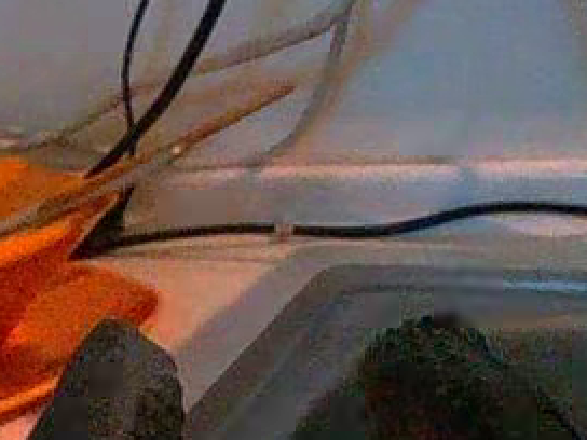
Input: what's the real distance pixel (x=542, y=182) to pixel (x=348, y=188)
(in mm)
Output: 96
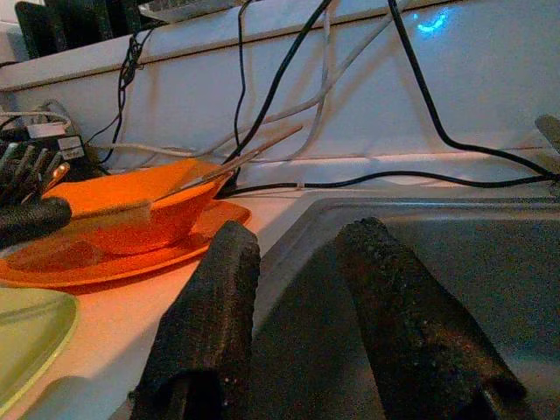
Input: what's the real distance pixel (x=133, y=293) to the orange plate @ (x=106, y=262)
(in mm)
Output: 61
